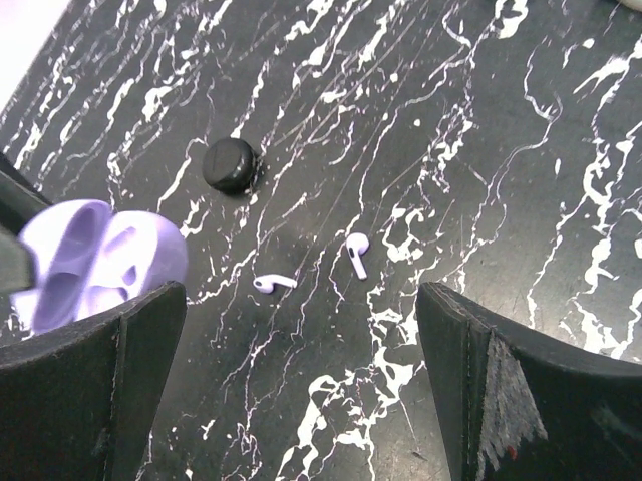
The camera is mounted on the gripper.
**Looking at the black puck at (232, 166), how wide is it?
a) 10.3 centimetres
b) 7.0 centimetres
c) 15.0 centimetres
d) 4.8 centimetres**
d) 4.8 centimetres

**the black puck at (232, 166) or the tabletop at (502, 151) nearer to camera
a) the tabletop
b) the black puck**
a) the tabletop

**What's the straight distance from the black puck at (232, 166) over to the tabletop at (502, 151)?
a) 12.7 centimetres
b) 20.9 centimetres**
b) 20.9 centimetres

